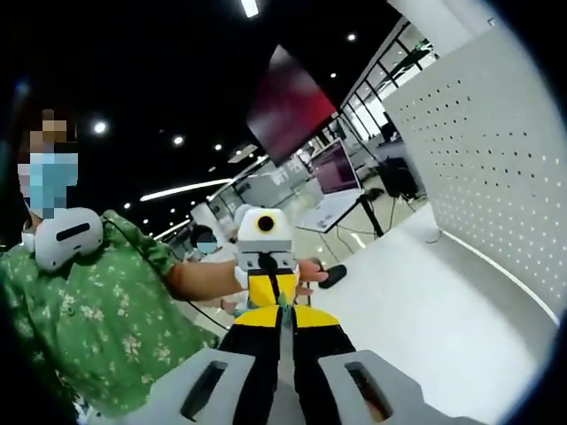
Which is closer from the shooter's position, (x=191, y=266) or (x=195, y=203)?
(x=191, y=266)

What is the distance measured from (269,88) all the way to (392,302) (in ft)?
2.819

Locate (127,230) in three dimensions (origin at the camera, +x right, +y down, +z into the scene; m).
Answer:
(-0.268, 0.019, 0.230)

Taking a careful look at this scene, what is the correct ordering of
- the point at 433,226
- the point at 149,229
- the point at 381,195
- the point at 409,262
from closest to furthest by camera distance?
the point at 409,262 < the point at 433,226 < the point at 381,195 < the point at 149,229

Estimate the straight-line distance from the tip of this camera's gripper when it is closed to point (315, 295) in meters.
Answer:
0.448

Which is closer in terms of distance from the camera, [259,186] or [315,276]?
[315,276]

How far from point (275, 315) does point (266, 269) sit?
0.113 metres

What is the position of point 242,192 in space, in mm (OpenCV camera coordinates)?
(-1333, -809, 5529)

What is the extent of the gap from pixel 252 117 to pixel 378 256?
903 mm

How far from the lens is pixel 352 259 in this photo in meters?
0.578

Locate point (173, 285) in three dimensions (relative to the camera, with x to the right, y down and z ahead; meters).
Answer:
(-0.227, 0.133, 0.310)

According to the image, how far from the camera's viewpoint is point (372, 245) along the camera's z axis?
1.869 ft

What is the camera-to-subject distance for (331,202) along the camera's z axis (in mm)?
874

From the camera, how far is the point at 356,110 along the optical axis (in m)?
4.928

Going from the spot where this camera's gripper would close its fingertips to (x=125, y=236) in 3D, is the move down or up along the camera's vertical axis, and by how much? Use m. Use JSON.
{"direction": "up", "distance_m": 0.026}

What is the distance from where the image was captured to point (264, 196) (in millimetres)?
5509

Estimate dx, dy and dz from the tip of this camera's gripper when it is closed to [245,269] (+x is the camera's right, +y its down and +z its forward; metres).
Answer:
(-0.057, 0.002, 0.076)

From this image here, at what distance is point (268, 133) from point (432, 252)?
0.871m

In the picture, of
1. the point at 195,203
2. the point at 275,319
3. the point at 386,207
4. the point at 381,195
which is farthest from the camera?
the point at 195,203

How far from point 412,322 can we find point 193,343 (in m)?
0.382

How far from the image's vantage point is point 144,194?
337.4cm

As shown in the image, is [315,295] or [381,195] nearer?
[315,295]

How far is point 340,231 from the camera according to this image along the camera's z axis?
9.216 feet

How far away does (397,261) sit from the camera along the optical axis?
0.428 m

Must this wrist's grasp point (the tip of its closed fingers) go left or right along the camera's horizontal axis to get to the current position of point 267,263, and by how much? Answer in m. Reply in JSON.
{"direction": "left", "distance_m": 0.037}

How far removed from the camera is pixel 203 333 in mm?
270

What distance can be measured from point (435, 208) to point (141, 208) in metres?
5.148
